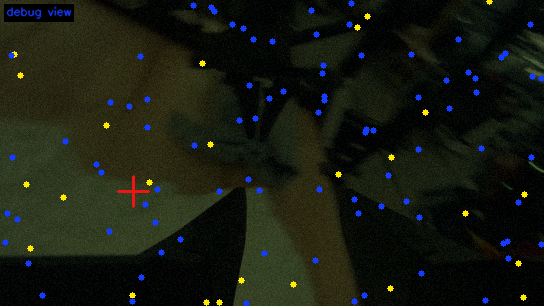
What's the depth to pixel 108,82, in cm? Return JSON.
{"value_cm": 35.4}
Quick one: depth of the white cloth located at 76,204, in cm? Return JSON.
{"value_cm": 24.0}
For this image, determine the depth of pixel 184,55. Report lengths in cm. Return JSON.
{"value_cm": 49.2}
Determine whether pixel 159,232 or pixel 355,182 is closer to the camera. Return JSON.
{"value": "pixel 159,232"}
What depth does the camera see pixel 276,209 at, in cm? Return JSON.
{"value_cm": 36.6}
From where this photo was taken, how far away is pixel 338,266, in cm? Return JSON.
{"value_cm": 35.8}
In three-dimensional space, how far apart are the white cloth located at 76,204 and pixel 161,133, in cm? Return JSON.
{"value_cm": 13.2}
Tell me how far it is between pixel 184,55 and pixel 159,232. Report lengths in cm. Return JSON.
{"value_cm": 34.6}
